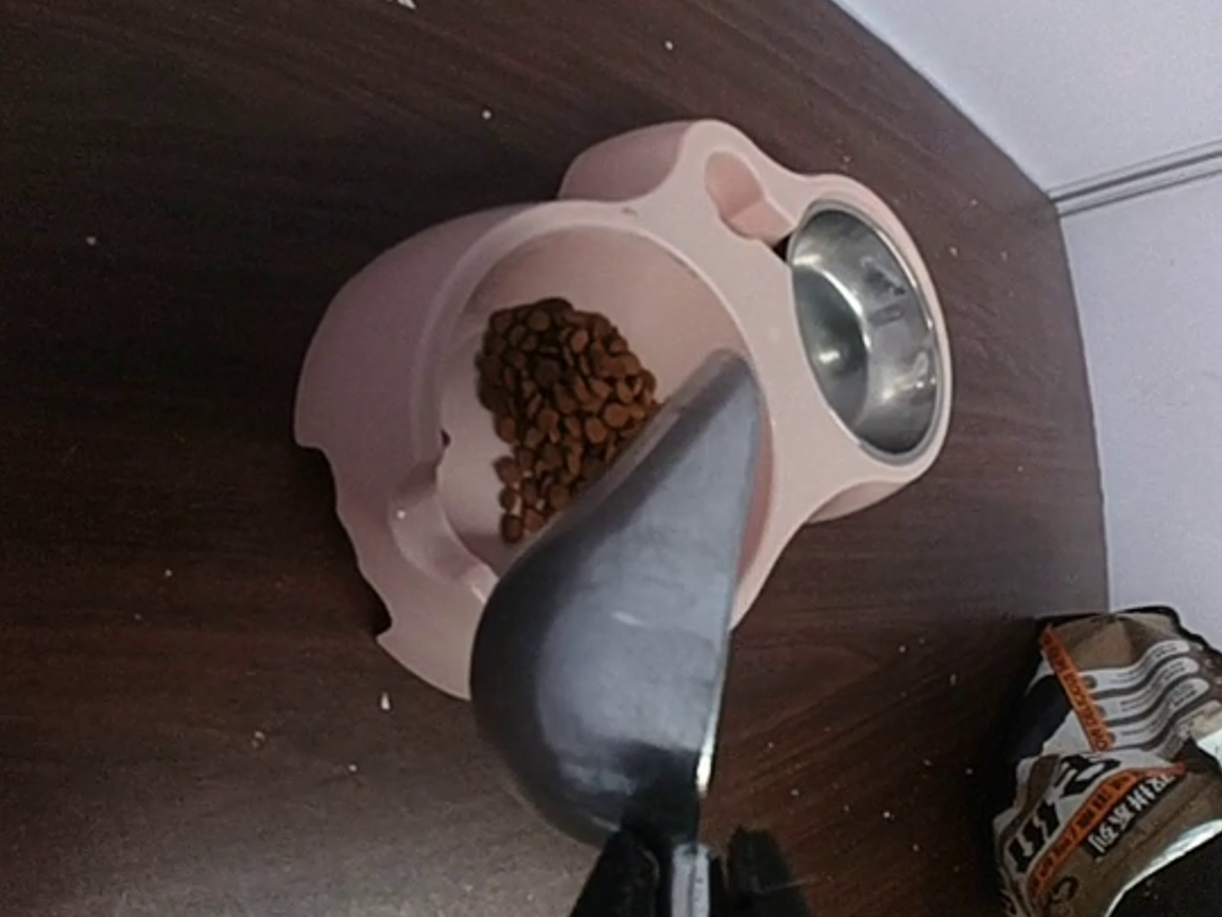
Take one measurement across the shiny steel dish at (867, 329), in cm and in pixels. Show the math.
True size ≈ 11.5 cm
Edges: (830, 206), (904, 453)
Size in the image = √((904 − 830)² + (453 − 206)²) = 258 px
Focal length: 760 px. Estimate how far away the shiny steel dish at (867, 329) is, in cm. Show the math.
Distance = focal length × true size ÷ size in the image = 760 × 11.5 ÷ 258 = 33.9 cm
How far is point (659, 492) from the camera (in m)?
0.110
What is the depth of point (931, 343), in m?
0.358
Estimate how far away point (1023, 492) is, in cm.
54.5
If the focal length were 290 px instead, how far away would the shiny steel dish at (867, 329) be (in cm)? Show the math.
Distance = focal length × true size ÷ size in the image = 290 × 11.5 ÷ 258 = 12.9 cm
